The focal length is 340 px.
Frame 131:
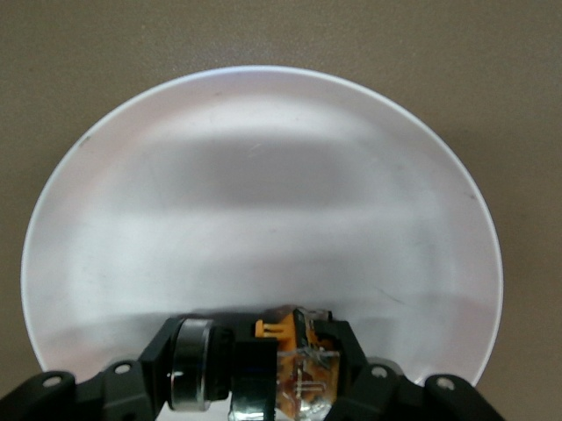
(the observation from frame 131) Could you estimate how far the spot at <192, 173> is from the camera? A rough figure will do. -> Somewhere near 135 mm.
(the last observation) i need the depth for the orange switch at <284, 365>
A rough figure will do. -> The depth is 126 mm.
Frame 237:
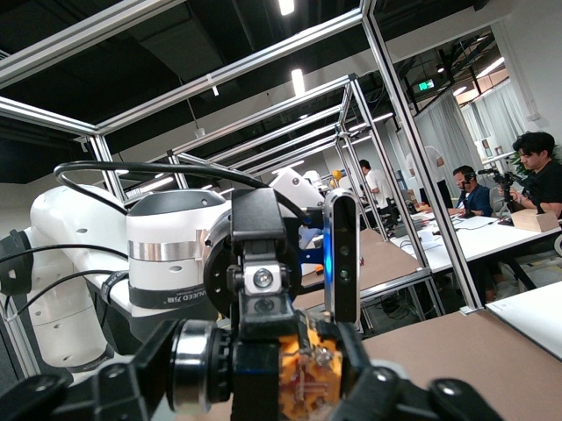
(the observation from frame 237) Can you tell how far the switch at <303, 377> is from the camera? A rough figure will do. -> Approximately 126 mm.
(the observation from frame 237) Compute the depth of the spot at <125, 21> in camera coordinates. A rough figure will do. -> It's roughly 824 mm from the lens.
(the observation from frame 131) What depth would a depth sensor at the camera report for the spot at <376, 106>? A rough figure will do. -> 114 mm.
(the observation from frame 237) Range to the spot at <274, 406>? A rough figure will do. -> About 125 mm.
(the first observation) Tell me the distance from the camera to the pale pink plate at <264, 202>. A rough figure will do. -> I'd estimate 139 mm.
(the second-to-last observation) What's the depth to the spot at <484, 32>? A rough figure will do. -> 124 mm from the camera.
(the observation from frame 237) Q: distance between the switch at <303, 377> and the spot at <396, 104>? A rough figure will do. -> I get 1247 mm.
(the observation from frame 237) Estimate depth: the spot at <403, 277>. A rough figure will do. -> The spot at <403, 277> sits about 1980 mm away.
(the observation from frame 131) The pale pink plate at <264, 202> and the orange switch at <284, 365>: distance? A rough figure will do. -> Roughly 63 mm in a straight line.
